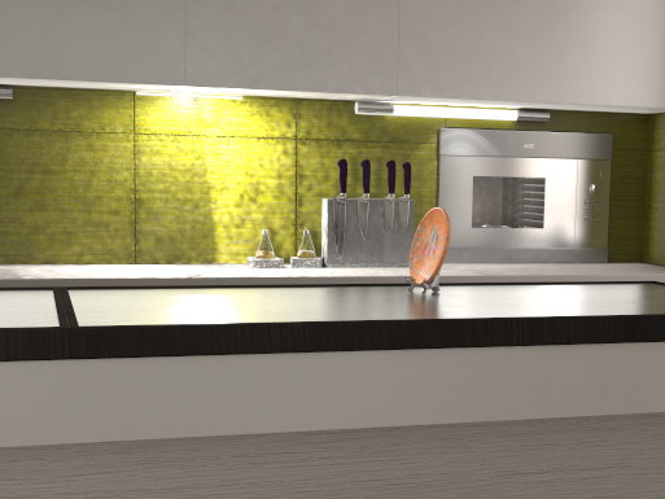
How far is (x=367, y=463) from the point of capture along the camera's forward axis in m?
2.29

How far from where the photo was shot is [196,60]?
342 centimetres

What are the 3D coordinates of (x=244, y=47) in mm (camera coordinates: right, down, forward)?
(-255, -591, 3455)

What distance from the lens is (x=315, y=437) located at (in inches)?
89.0

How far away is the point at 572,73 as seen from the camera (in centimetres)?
372

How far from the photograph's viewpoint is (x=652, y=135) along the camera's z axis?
4142 millimetres

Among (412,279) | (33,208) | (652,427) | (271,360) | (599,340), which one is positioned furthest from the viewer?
(33,208)

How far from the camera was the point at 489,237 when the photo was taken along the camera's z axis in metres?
4.03

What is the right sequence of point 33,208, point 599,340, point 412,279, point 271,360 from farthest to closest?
point 33,208 → point 412,279 → point 599,340 → point 271,360

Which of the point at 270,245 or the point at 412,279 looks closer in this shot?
the point at 412,279

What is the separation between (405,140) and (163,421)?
214cm

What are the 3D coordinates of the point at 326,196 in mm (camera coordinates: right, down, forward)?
(-19, -177, 3891)

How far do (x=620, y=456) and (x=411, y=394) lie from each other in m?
0.62

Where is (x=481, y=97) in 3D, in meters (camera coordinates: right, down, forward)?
(0.47, -0.48, 3.65)

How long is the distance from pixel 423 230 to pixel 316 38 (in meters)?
1.06

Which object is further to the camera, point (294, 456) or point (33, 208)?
point (33, 208)

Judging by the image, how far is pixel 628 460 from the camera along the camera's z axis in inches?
96.0

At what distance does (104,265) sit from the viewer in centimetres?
371

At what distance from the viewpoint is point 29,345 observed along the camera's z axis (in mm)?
1911

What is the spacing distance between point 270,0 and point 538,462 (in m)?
1.71

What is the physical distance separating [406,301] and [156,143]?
1.57 meters

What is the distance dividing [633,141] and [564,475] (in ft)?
6.74

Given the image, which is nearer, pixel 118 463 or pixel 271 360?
pixel 271 360
